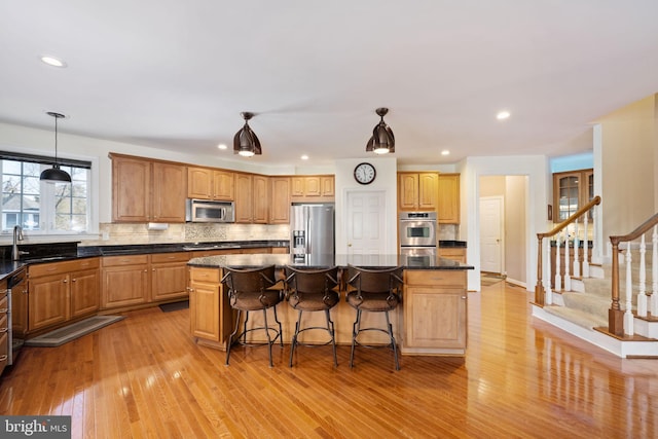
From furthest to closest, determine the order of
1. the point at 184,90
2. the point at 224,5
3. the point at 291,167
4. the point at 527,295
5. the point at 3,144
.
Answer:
the point at 291,167, the point at 527,295, the point at 3,144, the point at 184,90, the point at 224,5

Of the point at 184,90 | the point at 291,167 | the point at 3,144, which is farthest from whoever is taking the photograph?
the point at 291,167

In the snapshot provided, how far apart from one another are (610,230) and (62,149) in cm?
777

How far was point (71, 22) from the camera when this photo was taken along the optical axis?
1895 millimetres

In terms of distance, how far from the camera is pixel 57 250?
3996 millimetres

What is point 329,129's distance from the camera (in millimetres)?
4020

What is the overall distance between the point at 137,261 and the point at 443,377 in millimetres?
4310

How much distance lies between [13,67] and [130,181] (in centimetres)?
230

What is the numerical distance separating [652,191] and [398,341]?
416 centimetres

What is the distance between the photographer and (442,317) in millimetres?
2742

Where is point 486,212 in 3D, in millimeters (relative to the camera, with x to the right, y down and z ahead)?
(4002, -183, 7520)

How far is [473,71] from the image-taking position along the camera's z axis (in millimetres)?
2502

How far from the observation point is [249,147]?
314cm

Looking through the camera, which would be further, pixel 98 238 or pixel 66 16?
pixel 98 238

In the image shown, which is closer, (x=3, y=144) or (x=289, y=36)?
(x=289, y=36)

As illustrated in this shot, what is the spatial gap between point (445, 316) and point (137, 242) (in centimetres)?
477

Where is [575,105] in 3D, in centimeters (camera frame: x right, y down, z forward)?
(271, -125, 326)

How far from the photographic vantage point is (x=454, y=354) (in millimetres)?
2799

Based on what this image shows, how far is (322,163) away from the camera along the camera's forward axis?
20.6ft

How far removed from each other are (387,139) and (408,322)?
1.80m

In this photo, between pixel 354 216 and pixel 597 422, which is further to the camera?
pixel 354 216

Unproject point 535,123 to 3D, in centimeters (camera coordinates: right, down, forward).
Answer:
(269, -125, 387)

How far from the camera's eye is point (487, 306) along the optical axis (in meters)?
4.52
